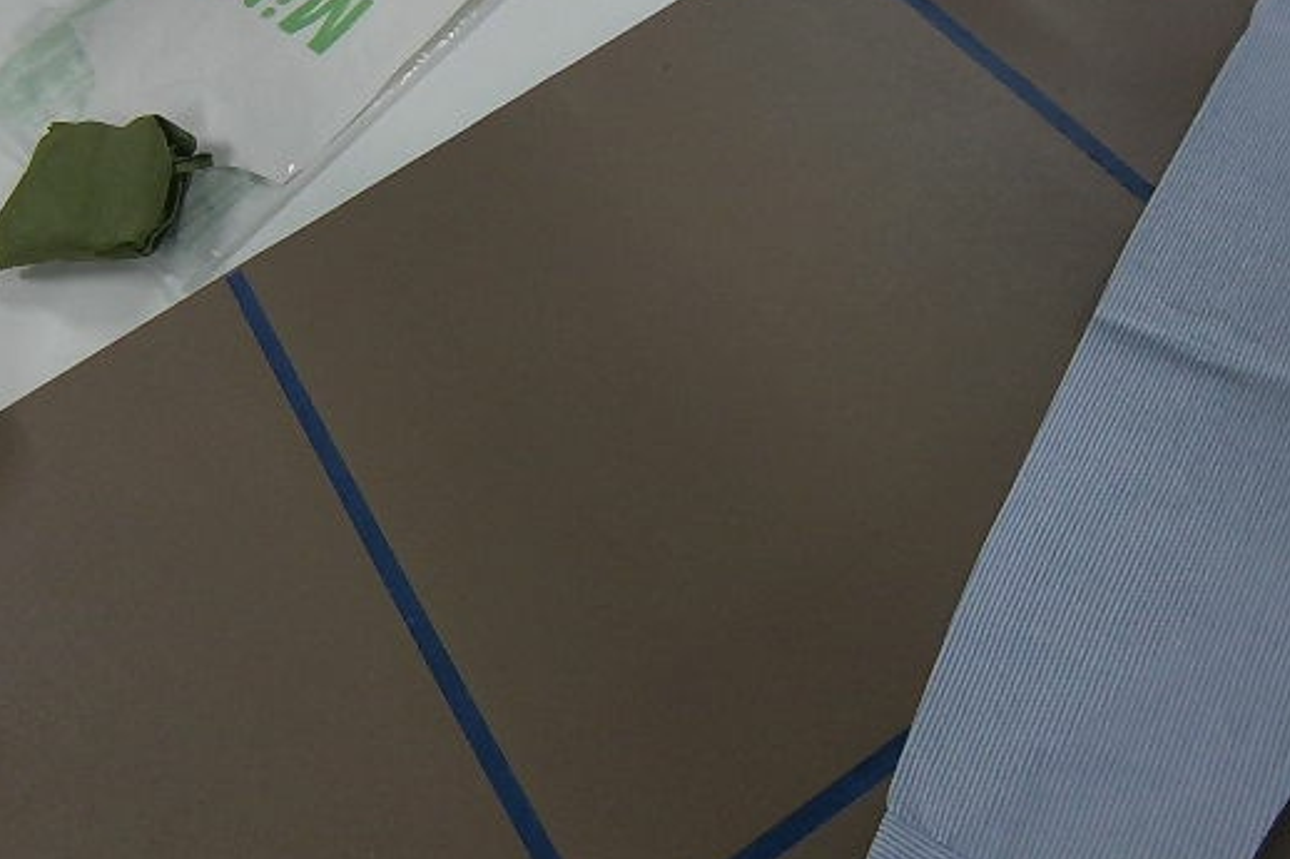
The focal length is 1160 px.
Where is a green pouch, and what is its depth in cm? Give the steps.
Position in the image: (98, 195)
Opposite edges: (8, 197), (187, 182)
Apparent size = √((187 − 8)² + (197 − 182)²) = 180 px
Physical size ≈ 12.7 cm
Depth = focal length × physical size / apparent size = 1160 × 12.7 / 180 = 81.8 cm
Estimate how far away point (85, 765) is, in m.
0.520
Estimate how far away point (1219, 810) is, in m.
0.431
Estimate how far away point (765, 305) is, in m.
0.574
